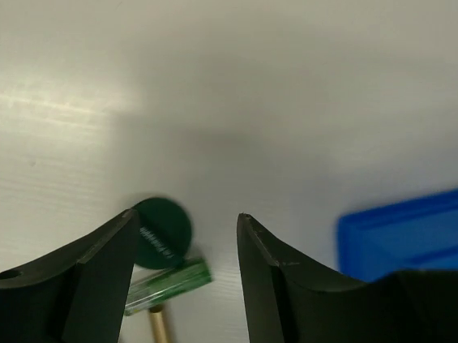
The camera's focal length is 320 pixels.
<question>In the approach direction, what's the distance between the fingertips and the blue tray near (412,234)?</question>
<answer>Approx. 21 mm.</answer>
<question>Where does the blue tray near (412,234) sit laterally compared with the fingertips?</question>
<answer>Right by 141 mm.</answer>
